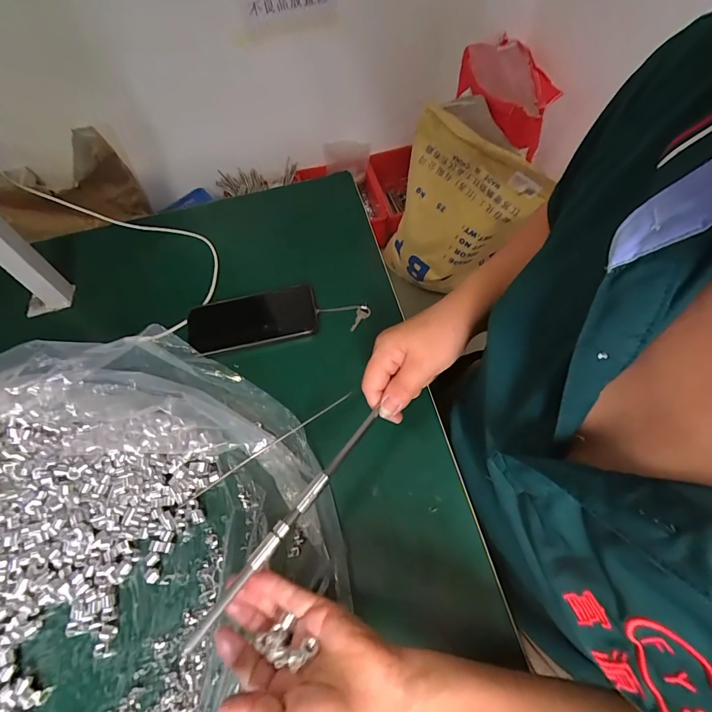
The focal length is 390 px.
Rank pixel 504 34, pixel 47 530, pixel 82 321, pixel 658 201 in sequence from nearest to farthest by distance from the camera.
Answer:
pixel 658 201 < pixel 47 530 < pixel 82 321 < pixel 504 34

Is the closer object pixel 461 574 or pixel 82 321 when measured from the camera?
pixel 461 574

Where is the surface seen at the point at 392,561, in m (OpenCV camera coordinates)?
(0.032, 0.180, 0.342)

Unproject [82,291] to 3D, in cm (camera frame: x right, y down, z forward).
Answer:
(-38.1, -9.0, 54.6)

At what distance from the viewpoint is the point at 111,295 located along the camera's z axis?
56.2 cm

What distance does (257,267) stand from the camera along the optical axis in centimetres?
62.2

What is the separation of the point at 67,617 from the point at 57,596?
0.067ft

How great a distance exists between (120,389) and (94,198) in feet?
3.586

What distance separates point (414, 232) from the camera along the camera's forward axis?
122.2 centimetres

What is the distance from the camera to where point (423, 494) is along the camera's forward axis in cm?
37.4

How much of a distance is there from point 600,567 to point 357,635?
0.154 m

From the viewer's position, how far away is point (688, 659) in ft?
0.529

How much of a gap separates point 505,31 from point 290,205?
100.9cm

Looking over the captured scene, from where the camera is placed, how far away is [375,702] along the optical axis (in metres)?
0.223

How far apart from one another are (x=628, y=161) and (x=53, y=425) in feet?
1.722

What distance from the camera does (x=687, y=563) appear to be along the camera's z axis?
13.9 centimetres

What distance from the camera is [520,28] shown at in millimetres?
1119

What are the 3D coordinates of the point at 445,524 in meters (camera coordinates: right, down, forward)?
(0.081, 0.154, 0.356)

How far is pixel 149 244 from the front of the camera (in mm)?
567

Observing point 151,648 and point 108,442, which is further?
point 108,442

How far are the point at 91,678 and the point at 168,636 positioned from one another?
67mm

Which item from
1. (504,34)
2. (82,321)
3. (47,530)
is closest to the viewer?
(47,530)

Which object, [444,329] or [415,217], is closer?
[444,329]
